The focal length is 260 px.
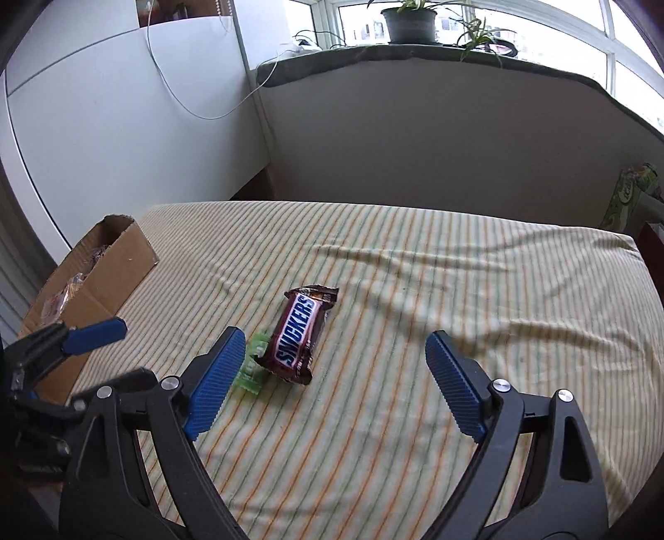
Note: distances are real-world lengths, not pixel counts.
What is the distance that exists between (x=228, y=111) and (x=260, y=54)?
9.65 inches

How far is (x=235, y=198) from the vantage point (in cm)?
70.6

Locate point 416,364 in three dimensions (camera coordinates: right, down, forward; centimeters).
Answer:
(5.3, 6.5, 14.7)

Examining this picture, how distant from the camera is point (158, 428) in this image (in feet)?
0.152

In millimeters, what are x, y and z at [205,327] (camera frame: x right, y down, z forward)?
(-108, 55, 191)

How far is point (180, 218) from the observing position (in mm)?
336

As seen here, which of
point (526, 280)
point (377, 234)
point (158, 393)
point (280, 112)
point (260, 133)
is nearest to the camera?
point (158, 393)

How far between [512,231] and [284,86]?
645 millimetres

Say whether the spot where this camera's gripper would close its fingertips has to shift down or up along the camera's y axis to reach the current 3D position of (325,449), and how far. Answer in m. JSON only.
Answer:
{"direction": "down", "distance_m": 0.070}

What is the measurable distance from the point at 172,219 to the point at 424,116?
56.6cm

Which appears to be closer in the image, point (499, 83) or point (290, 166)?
point (499, 83)

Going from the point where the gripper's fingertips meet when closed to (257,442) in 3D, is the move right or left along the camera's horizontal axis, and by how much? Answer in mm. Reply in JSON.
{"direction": "left", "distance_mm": 47}

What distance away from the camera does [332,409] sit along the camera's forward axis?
0.445 feet

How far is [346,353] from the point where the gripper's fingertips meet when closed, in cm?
4.1

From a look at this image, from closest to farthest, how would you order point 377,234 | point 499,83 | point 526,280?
1. point 526,280
2. point 377,234
3. point 499,83

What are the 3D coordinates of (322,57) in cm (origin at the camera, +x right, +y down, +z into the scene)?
(-2.7, -50.2, 47.8)

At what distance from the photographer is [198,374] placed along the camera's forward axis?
74 millimetres

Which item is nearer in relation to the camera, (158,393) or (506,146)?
(158,393)

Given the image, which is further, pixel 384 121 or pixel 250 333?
pixel 384 121

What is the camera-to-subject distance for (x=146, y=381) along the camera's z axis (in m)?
0.093

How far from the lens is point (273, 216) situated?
28.4 cm

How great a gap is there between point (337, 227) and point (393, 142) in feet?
1.473

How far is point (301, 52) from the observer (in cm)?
68.3

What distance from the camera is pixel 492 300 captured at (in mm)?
166

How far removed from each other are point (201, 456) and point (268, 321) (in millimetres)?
116

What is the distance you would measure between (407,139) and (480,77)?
9.99 inches

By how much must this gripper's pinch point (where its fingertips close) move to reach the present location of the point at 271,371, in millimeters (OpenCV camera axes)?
(-43, 37, 29)
